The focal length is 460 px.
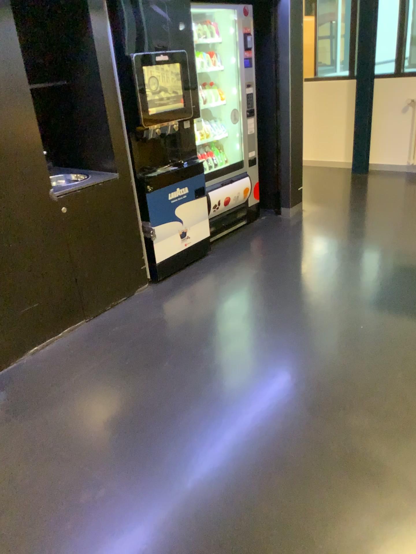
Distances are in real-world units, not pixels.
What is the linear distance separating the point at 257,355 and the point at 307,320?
455 millimetres

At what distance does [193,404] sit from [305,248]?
1.95 meters

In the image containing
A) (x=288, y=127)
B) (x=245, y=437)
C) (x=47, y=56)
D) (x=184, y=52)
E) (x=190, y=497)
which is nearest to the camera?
(x=190, y=497)

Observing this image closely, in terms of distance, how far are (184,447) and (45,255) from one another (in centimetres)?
134

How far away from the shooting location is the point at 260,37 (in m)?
3.84

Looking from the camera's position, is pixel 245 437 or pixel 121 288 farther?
pixel 121 288

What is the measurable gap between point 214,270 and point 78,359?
1.30 m

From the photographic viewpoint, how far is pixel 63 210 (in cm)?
262

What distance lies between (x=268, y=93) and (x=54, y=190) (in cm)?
230

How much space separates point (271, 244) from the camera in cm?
383

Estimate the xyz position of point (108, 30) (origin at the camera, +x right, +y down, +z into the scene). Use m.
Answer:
(-0.58, -1.41, 2.69)

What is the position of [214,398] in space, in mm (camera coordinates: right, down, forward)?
(35, 600, 2160)

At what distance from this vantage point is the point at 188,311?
9.57ft

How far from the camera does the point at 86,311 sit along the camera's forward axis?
115 inches

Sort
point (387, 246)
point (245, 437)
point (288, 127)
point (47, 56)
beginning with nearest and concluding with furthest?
point (245, 437) → point (47, 56) → point (387, 246) → point (288, 127)

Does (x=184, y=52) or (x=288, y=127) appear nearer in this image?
(x=184, y=52)

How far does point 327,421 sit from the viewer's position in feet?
6.42

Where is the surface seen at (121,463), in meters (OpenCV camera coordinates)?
(-0.35, 0.78, 1.85)

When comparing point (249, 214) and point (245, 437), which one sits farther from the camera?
point (249, 214)

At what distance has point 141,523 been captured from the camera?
1.60m

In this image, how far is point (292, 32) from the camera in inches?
151

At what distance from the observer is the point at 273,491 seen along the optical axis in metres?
1.67

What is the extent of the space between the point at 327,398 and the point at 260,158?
271 cm
